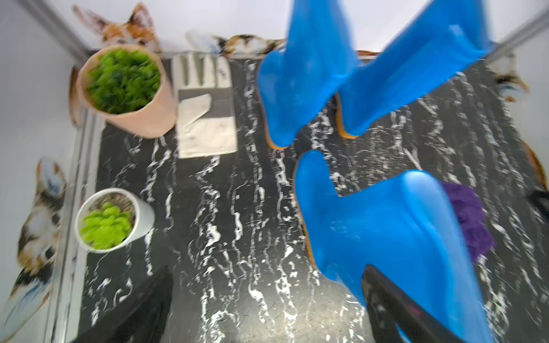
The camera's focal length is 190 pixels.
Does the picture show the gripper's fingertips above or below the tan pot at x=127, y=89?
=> The gripper's fingertips appear below the tan pot at x=127, y=89 in the picture.
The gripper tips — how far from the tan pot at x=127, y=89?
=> Looks like 37.8 cm.
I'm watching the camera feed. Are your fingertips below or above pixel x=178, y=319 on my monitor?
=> The fingertips appear above pixel x=178, y=319 in the 2D image.
